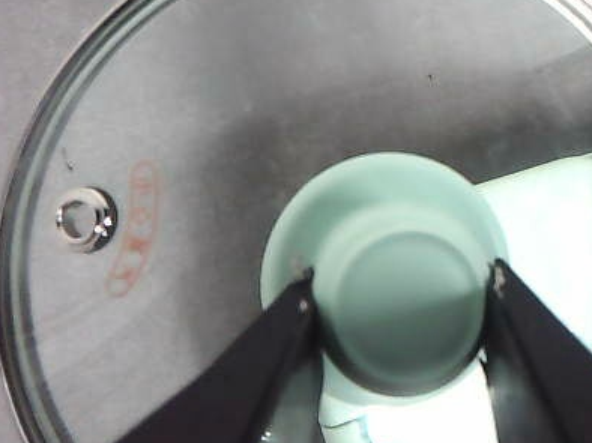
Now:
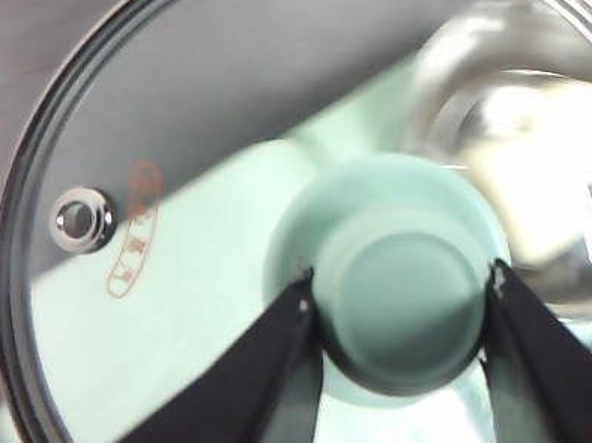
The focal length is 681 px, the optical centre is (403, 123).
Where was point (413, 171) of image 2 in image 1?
moved
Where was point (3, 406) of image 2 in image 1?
hidden
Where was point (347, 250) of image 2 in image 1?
moved
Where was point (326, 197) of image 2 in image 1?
moved
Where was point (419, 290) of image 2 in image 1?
moved
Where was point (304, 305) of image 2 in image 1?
on the gripper
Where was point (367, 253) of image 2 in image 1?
moved
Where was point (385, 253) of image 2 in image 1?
moved
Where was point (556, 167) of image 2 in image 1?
out of view
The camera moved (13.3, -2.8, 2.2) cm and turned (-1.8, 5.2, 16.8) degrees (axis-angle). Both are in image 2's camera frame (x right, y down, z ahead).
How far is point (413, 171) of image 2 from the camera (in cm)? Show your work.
Match in image 1: it moved, so can't triangulate
Estimated depth: about 11.6 cm
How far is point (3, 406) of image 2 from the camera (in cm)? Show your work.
Match in image 1: hidden, so can't triangulate
Estimated depth: about 38.1 cm
